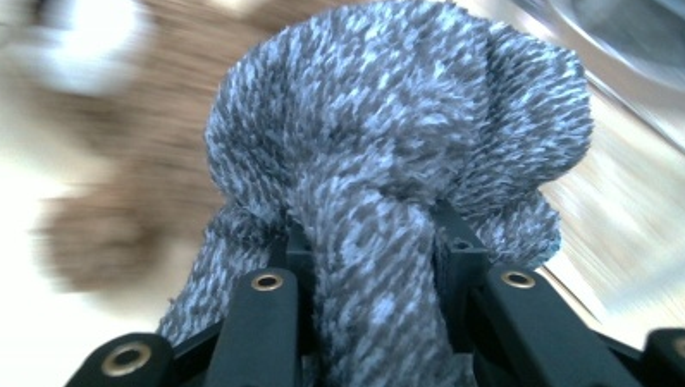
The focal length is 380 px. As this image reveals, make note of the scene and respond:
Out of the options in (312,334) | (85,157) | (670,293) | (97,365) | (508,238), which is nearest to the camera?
(97,365)

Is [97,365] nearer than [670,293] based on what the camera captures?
Yes

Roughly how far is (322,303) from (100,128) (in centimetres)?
26.4

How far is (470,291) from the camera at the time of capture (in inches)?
2.96

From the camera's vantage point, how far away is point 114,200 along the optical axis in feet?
0.78

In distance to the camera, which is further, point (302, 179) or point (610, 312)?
point (610, 312)

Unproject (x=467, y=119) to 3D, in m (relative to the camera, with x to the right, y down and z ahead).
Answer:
(0.029, -0.017, 0.088)

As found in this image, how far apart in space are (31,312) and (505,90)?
249 millimetres

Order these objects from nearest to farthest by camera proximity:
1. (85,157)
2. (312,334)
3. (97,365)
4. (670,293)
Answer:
(97,365), (312,334), (85,157), (670,293)

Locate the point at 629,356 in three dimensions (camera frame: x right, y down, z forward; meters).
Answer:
(0.048, 0.028, 0.063)

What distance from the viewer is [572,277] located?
0.907ft

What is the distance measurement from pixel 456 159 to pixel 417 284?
3.2 centimetres

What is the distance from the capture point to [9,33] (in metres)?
0.29

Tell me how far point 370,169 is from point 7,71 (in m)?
0.34

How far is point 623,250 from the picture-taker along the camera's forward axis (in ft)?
0.98

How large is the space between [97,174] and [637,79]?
548 millimetres

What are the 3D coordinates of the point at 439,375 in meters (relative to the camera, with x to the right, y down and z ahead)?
(0.018, 0.033, 0.069)

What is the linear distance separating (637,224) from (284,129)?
349mm

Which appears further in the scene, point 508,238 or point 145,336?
point 508,238

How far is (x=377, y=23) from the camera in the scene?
0.09 m

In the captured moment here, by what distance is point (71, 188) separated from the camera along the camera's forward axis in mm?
237

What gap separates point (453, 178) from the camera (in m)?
0.10

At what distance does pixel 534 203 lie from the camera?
11.5cm
